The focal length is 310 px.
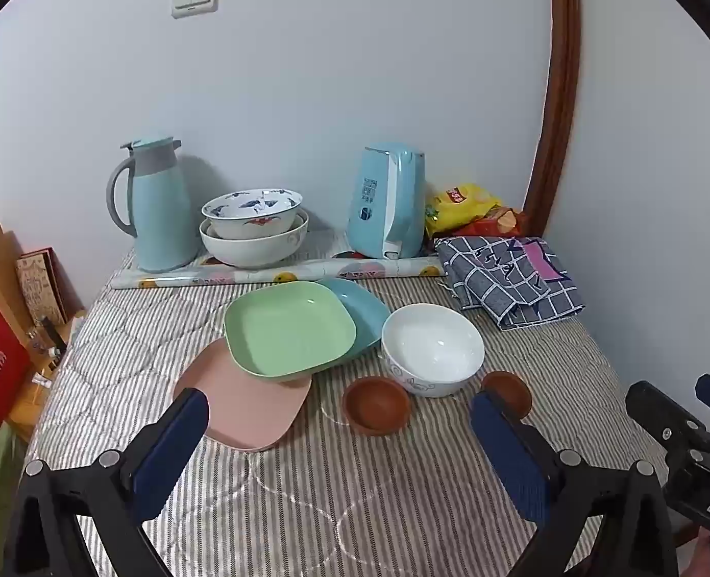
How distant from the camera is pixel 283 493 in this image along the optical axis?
0.802 ft

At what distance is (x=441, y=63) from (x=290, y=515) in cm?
77.1

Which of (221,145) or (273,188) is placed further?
(273,188)

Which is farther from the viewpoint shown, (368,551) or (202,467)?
(202,467)

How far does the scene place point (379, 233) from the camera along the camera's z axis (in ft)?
1.770

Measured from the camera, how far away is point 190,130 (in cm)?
49.8

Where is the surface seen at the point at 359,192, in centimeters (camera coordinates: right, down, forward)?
(0.9, -17.1, 54.3)

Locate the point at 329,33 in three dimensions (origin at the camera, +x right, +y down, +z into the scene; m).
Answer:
(-0.040, -0.485, 0.448)

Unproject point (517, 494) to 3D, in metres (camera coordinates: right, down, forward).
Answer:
(0.047, 0.058, 0.066)

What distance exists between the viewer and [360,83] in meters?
0.519

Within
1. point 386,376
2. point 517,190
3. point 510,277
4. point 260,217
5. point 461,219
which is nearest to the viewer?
point 386,376

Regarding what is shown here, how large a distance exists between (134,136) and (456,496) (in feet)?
2.581

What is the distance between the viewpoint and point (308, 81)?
1.638ft

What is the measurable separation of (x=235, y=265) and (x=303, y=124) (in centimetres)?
30.4

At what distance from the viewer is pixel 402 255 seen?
0.561 metres

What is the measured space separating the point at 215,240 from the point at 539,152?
0.764 meters

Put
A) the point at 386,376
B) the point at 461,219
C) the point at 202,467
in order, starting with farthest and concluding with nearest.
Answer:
1. the point at 461,219
2. the point at 386,376
3. the point at 202,467

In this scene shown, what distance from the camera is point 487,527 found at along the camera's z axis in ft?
0.727

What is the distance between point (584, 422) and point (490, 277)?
26.7 centimetres

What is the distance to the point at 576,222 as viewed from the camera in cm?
60.5

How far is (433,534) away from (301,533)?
12.1cm

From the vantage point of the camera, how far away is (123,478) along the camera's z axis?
1.99 inches

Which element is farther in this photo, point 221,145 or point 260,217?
point 221,145
